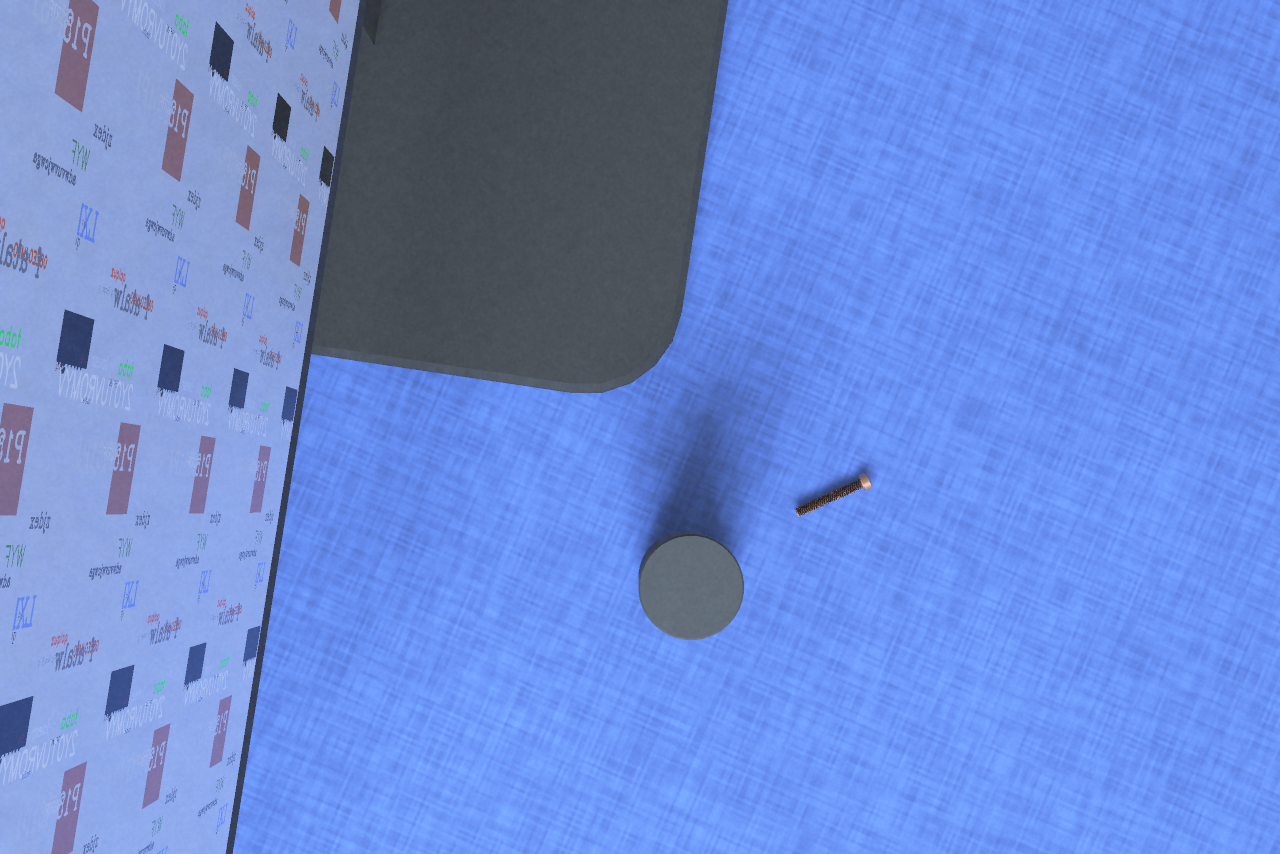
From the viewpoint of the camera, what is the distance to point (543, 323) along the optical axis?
0.499 metres

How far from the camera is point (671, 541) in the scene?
44.5cm

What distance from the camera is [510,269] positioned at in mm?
500

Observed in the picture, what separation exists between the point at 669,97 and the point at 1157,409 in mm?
154

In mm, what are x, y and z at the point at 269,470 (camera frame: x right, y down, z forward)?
(-77, 9, 395)

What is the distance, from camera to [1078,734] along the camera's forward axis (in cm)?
50.4

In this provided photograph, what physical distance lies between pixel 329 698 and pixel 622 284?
13.4cm

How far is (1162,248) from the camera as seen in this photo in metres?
0.510

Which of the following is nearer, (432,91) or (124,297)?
(124,297)

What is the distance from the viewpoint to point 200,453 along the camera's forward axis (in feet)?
1.088

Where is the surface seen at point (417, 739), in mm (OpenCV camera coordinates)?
(-59, 83, 504)

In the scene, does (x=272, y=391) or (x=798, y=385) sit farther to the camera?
(x=798, y=385)

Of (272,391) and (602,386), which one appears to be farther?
(602,386)

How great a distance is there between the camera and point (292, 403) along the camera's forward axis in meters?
0.409

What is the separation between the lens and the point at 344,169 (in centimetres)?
50.1

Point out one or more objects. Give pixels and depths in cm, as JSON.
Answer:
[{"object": "bolt", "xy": [835, 495], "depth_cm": 50.4}]

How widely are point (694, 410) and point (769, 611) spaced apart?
5.7 cm

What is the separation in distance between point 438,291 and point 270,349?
125 mm
